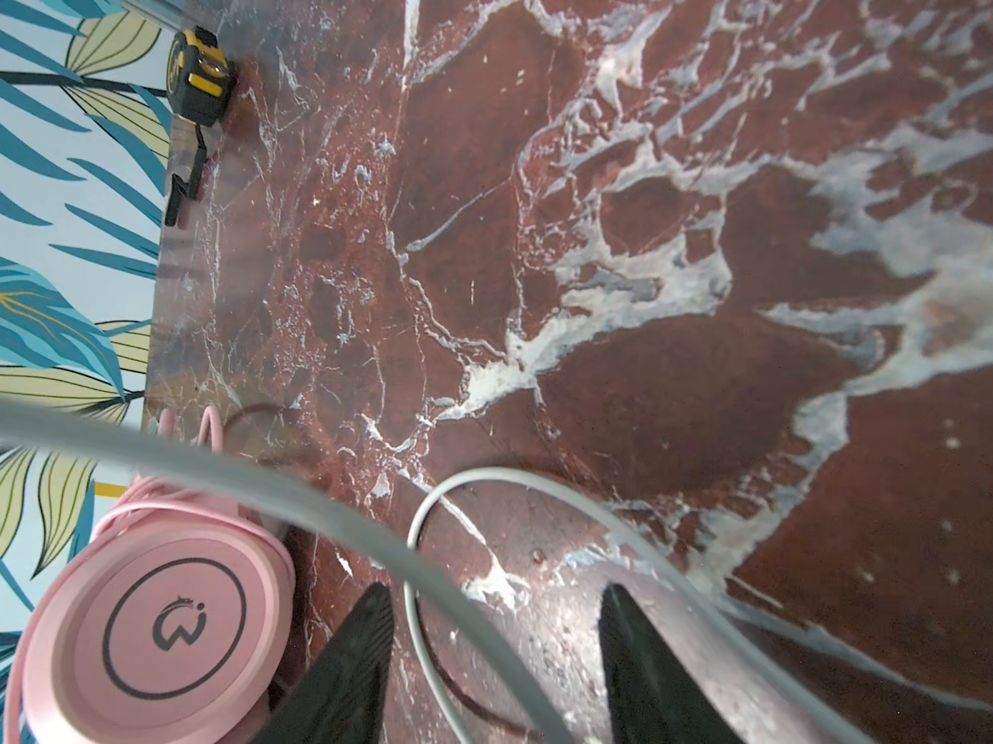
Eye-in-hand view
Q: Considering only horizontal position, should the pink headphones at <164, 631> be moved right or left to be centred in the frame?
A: right
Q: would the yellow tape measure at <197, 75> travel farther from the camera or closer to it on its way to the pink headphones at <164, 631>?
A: closer
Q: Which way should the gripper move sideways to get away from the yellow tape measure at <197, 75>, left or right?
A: right
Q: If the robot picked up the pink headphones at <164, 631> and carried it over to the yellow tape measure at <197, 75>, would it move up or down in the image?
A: up
